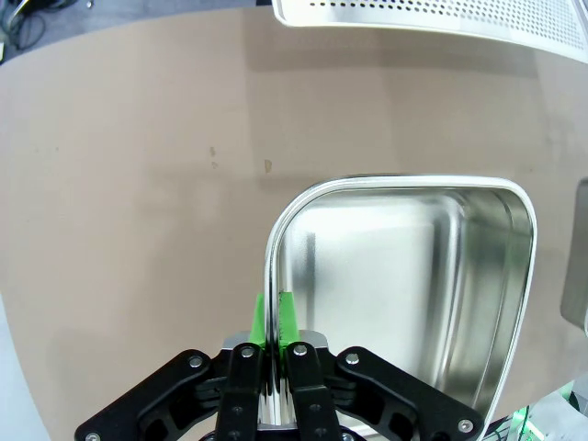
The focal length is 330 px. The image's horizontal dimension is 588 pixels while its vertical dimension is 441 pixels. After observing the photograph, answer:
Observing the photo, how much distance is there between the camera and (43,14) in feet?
3.60

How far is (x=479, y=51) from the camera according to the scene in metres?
0.34

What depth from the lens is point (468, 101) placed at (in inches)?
13.33

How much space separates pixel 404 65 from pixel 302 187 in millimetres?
185

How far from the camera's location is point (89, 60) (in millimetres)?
309

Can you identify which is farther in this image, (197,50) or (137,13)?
(137,13)

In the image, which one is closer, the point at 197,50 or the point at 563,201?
the point at 197,50

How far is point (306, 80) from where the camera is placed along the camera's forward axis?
327mm

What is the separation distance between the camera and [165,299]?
1.094ft

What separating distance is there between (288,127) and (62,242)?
284mm

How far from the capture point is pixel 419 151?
0.34 meters

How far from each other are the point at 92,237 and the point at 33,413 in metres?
0.30

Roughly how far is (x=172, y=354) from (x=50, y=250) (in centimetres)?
18.7

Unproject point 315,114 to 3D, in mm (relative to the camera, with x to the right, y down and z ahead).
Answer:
(30, -117, 330)

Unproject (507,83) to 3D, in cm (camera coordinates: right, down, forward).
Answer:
(28.9, -18.9, 34.1)

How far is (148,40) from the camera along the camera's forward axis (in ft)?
1.03

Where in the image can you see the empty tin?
(394,266)

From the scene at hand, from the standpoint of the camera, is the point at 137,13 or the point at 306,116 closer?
the point at 306,116
